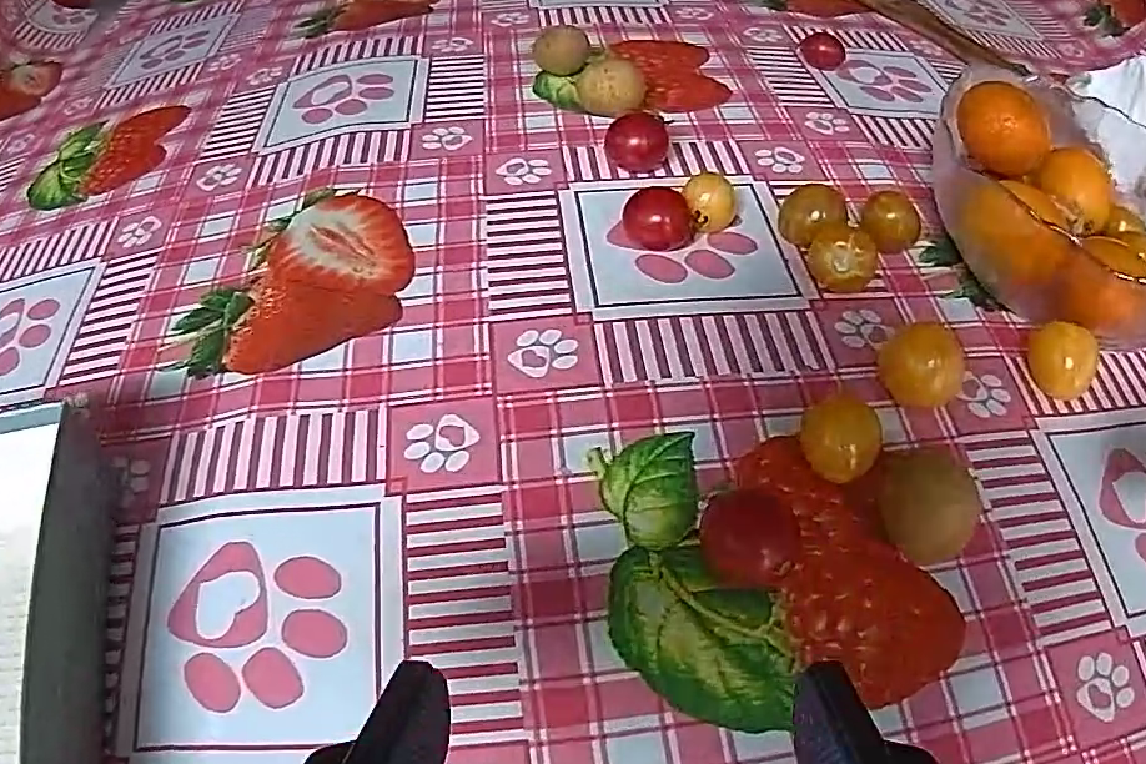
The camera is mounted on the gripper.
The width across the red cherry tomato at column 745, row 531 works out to 22 mm.
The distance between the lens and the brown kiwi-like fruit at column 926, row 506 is 168 mm.
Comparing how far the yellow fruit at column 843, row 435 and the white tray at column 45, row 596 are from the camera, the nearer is the white tray.
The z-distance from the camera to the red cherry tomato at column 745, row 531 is 167 mm.
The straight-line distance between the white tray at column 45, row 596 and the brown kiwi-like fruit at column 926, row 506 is 201 mm.
